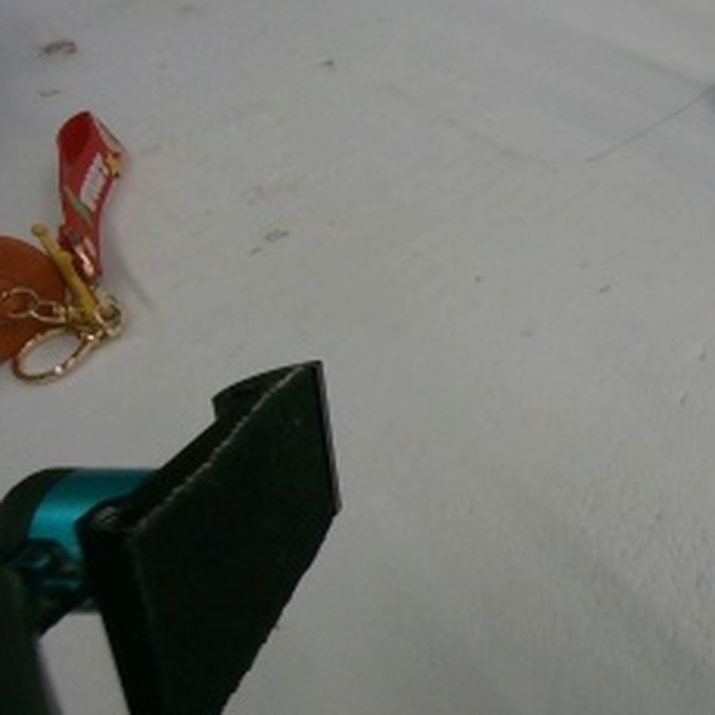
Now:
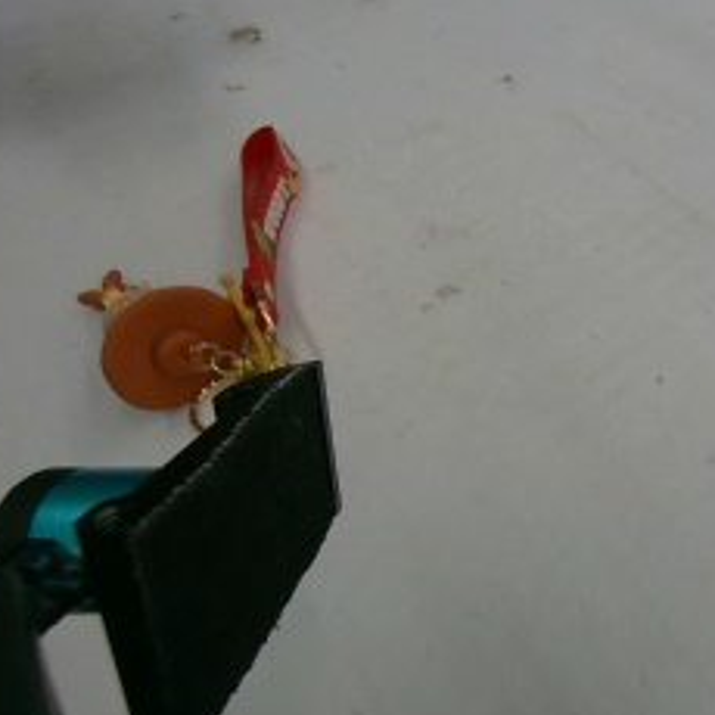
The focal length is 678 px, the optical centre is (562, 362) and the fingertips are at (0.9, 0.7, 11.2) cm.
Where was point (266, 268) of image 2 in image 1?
[86, 229]
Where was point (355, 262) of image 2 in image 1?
[183, 223]
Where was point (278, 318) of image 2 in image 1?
[101, 271]
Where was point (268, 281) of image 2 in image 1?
[90, 240]
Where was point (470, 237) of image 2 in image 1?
[297, 191]
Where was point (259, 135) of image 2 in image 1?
[76, 119]
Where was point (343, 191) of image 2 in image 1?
[168, 167]
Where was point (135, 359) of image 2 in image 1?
out of view
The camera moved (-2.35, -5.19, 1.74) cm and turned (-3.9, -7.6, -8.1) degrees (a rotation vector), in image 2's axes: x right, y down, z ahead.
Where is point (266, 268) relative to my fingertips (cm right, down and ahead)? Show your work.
Match in image 1: (86, 229)
Lens distortion: small
With the camera's turn undone = (86, 229) rotated by (3.9, 7.6, 8.1) degrees = (227, 136)
Shift in y = 136 - 268 = -132 px
Pixels from centre = 136 - 362 = -226 px
Depth = (focal length * move down - pixels from centre * move ahead) / shift = (678 * (-5.19) - (-226) * 1.74) / (-132) = (-3518.82 - (-393.24)) / (-132) = -3125.58 / (-132) = 23.7 cm
Right of the camera = (x - centre x) * depth / focal length = (266 - 562) * 23.7 / 678 = -10.3 cm
Down from the camera = (y - centre y) * depth / focal length = (268 - 362) * 23.7 / 678 = -3.3 cm
From the fingertips = (right, down, depth) - fingertips = (-10.3, -3.3, 23.7) - (0.9, 0.7, 11.2) = (-11.2, -4.0, 12.5) cm
Is that point where the fingertips would close? no
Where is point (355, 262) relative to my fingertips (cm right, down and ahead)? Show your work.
Match in image 1: (183, 223)
Lens distortion: small
With the camera's turn undone = (183, 223) rotated by (3.9, 7.6, 8.1) degrees = (313, 140)
Shift in y = 140 - 262 = -122 px
Pixels from centre = 140 - 362 = -222 px
Depth = (focal length * move down - pixels from centre * move ahead) / shift = (678 * (-5.19) - (-222) * 1.74) / (-122) = (-3518.82 - (-386.28)) / (-122) = -3132.54 / (-122) = 25.7 cm
Right of the camera = (x - centre x) * depth / focal length = (355 - 562) * 25.7 / 678 = -7.8 cm
Down from the camera = (y - centre y) * depth / focal length = (262 - 362) * 25.7 / 678 = -3.8 cm
From the fingertips = (right, down, depth) - fingertips = (-7.8, -3.8, 25.7) - (0.9, 0.7, 11.2) = (-8.7, -4.5, 14.5) cm
Is that point where the fingertips would close? no
